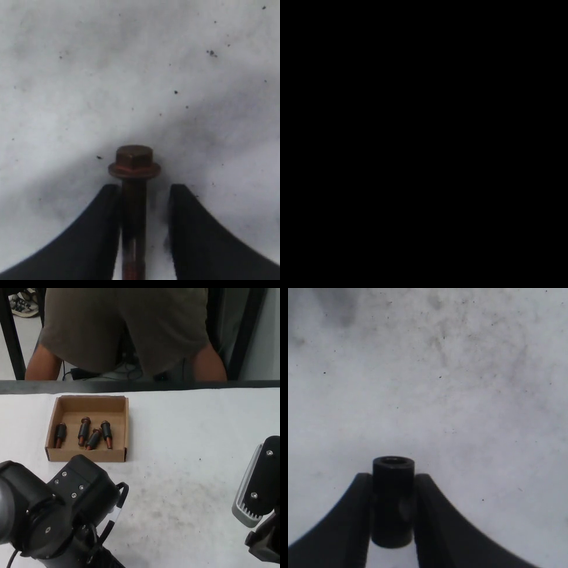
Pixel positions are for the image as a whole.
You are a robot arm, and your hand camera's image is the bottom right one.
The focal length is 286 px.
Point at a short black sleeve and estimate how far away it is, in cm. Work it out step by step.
Position in the image: (393, 504)
Opposite edges: (393, 548), (394, 456)
Size in pixels = sqrt((394 - 393)^2 + (548 - 456)^2) = 92 px
True size ≈ 3.5 cm
Distance = focal length * true size / size in pixels = 286 * 3.5 / 92 = 10.9 cm
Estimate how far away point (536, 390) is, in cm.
29.4
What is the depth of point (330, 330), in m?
0.264
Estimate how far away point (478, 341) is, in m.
0.286
